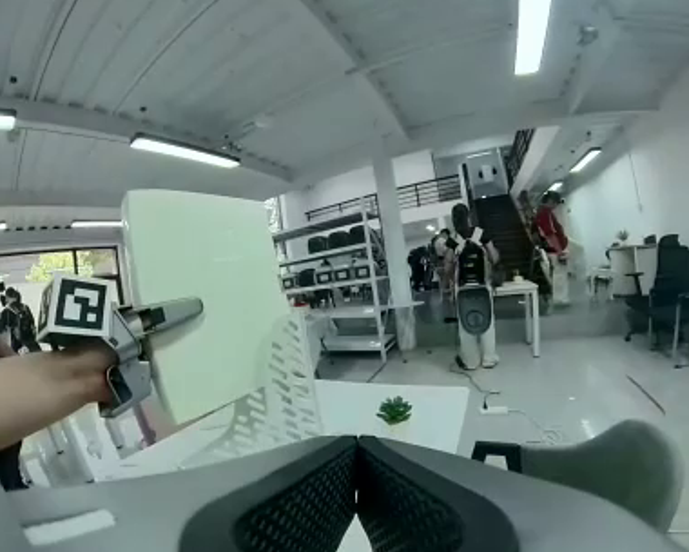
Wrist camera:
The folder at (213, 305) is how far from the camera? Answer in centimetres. 37.8 centimetres
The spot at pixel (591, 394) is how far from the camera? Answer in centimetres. 150.8 centimetres
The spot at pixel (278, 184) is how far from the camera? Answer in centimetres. 442.7 centimetres
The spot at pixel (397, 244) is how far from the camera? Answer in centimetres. 358.5 centimetres
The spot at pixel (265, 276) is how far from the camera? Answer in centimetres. 46.0 centimetres
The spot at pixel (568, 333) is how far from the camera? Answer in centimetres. 278.4 centimetres
